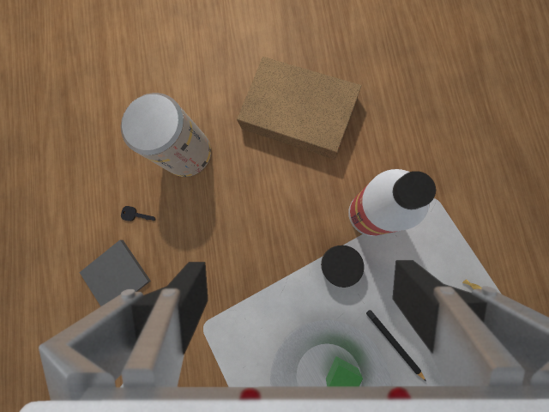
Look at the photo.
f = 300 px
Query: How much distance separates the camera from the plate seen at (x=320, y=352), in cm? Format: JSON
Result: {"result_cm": 37.8}
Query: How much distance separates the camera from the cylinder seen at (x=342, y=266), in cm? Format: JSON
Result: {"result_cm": 37.1}
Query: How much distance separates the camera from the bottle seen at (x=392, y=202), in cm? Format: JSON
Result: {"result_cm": 26.1}
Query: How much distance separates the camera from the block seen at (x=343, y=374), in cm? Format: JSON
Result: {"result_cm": 34.4}
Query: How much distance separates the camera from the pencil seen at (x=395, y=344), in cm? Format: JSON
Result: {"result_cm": 36.8}
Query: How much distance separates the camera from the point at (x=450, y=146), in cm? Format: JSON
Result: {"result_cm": 40.3}
